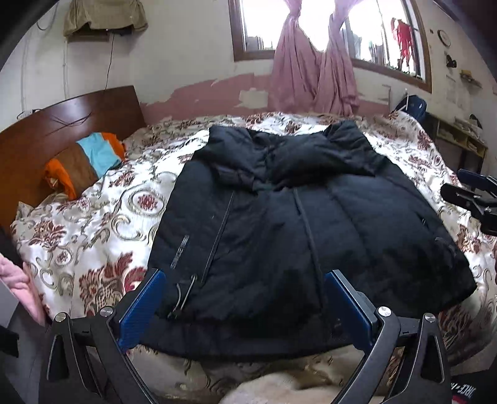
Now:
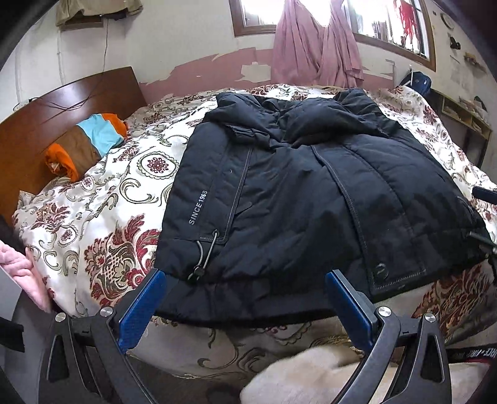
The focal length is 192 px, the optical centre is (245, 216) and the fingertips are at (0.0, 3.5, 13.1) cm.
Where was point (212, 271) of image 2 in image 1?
[188, 312]
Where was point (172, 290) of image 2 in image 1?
[154, 326]
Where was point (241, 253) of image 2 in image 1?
[214, 298]
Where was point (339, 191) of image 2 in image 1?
[308, 245]
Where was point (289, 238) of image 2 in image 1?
[257, 289]
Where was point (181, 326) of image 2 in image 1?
[161, 354]
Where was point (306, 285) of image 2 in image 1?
[267, 332]
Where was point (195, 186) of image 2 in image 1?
[178, 231]
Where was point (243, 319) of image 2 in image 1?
[213, 355]
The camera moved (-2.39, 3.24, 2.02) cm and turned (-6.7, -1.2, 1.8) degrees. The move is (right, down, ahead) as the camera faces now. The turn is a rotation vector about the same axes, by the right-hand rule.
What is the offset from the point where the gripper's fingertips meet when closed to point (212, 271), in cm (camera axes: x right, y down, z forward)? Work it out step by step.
Same point in image 1: (188, 312)
Lens distortion: too large to triangulate
Estimated depth: about 17.7 cm
Right of the camera = (x - centre x) * depth / focal length = (212 - 245) * 17.7 / 192 = -3.0 cm
Down from the camera = (y - centre y) * depth / focal length = (271 - 216) * 17.7 / 192 = 5.1 cm
Offset = (right, down, depth) - fingertips = (-3.0, 5.1, 17.7) - (0.0, 3.5, 13.1) = (-3.0, 1.6, 4.6) cm
If I closed now, would that point be between the fingertips? no
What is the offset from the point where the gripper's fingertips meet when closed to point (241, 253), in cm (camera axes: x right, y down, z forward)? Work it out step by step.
Same point in image 1: (214, 298)
Lens distortion: too large to triangulate
Estimated depth: about 18.7 cm
Right of the camera = (x - centre x) * depth / focal length = (241 - 245) * 18.7 / 192 = -0.4 cm
Down from the camera = (y - centre y) * depth / focal length = (253 - 216) * 18.7 / 192 = 3.6 cm
Offset = (right, down, depth) - fingertips = (-0.4, 3.6, 18.7) - (0.0, 3.5, 13.1) = (-0.4, 0.1, 5.6) cm
If I closed now, would that point be between the fingertips? no
